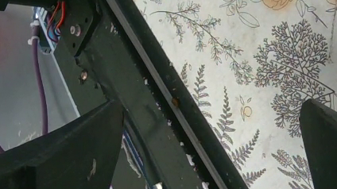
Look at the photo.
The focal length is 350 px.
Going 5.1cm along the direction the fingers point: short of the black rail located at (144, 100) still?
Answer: yes
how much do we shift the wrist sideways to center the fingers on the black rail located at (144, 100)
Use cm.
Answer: 6.6cm to the left to line up with the black rail located at (144, 100).
